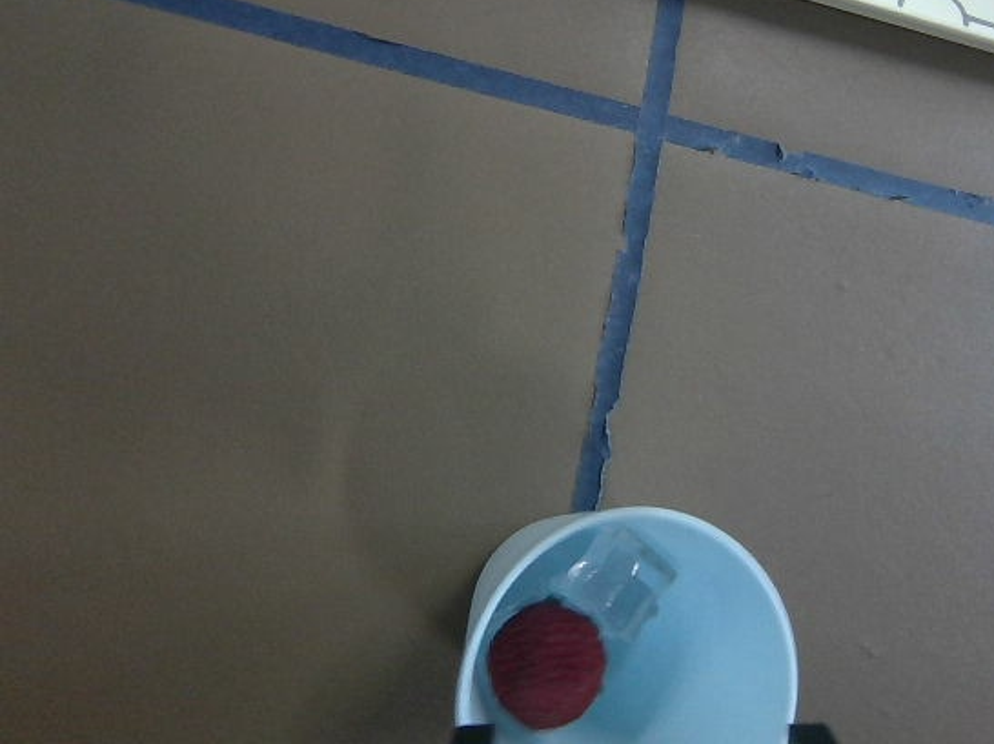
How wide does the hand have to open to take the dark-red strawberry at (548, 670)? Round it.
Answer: ~0.03 metres
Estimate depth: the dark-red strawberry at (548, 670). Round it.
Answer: ~0.22 metres
